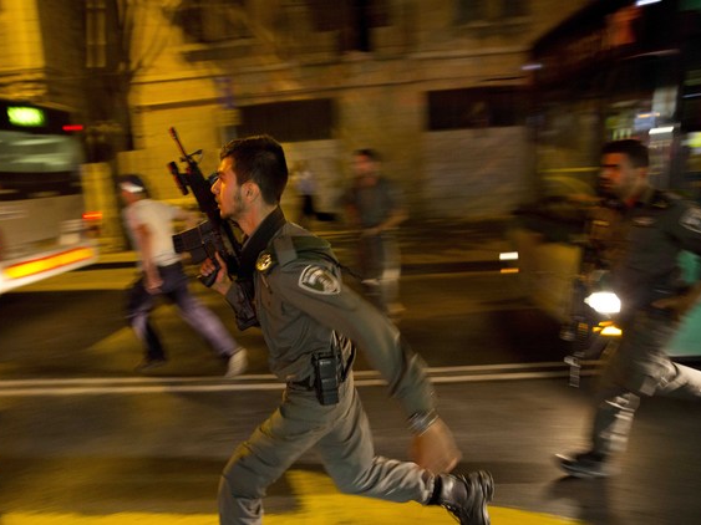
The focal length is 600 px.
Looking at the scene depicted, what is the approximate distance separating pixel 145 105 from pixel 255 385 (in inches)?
478

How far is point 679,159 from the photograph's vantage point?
387cm

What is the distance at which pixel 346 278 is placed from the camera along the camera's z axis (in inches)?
337

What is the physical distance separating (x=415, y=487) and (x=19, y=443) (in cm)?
297

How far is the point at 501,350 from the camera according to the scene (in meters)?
5.46

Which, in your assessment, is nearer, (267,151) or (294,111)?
(267,151)

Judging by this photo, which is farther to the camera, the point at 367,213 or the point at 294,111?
the point at 294,111

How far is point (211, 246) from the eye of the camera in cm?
236

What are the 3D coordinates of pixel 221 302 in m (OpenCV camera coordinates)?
(-1.67, 0.52, 7.74)

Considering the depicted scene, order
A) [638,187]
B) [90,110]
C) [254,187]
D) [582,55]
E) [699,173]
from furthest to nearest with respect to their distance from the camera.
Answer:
1. [90,110]
2. [582,55]
3. [699,173]
4. [638,187]
5. [254,187]

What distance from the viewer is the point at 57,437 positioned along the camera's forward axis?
4.04m

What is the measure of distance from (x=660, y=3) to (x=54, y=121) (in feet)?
26.2

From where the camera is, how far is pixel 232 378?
4.98 meters

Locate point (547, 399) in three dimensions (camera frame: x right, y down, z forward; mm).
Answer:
(1404, 983, 4344)

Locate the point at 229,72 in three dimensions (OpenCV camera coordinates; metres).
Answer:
(-2.99, -4.70, 14.88)

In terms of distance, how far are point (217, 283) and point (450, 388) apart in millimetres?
2748

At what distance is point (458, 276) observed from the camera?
8.81 meters

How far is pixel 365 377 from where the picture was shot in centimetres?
489

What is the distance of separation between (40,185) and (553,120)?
653 centimetres

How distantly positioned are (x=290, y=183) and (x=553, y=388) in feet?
31.6

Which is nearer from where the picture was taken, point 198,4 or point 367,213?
point 367,213

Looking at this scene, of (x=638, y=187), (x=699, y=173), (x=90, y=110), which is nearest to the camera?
(x=638, y=187)

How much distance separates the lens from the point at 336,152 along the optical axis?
48.3 feet
